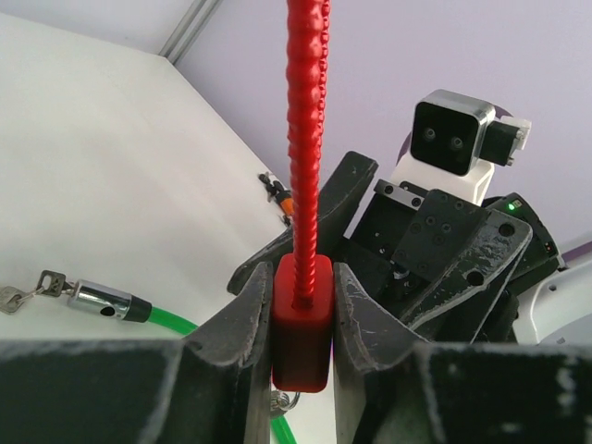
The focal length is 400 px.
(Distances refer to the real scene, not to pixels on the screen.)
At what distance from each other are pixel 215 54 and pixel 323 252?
69.0cm

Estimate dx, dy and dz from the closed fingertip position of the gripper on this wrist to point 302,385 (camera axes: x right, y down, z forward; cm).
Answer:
(-0.2, 2.9, -3.5)

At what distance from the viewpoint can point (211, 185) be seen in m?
0.572

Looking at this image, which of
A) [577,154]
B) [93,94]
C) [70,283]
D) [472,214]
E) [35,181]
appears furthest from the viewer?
[577,154]

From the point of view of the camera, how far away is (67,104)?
47.0 cm

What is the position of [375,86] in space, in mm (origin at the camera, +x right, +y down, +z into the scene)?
(143, -245, 712)

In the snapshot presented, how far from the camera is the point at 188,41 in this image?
0.801 m

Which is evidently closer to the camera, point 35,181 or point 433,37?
point 35,181

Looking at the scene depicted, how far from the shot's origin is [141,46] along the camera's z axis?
0.752 metres

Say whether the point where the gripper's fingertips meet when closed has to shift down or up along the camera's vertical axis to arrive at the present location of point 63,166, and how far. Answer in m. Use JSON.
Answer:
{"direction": "up", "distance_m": 0.072}

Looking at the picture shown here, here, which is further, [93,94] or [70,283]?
[93,94]

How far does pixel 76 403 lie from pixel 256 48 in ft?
2.680

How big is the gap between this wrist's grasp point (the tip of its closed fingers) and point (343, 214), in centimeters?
8.8

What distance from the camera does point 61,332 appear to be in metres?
0.284

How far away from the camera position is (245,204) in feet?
1.974

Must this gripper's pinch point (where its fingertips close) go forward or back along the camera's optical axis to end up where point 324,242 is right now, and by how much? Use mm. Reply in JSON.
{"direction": "forward", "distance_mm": 76}

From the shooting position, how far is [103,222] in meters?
0.382

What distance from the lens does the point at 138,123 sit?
55.0 cm

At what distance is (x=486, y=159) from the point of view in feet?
0.761

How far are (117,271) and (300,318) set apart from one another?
0.969ft

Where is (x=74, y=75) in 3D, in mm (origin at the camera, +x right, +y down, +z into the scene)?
(-285, -189, 522)

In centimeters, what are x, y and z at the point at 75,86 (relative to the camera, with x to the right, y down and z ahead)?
(-27.6, -17.0, 50.6)

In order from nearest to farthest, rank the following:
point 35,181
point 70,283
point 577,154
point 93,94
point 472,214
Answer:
point 472,214
point 70,283
point 35,181
point 93,94
point 577,154

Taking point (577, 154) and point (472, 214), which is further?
point (577, 154)

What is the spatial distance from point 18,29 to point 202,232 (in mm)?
346

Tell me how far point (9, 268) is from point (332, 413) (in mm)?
322

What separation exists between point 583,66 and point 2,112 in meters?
0.775
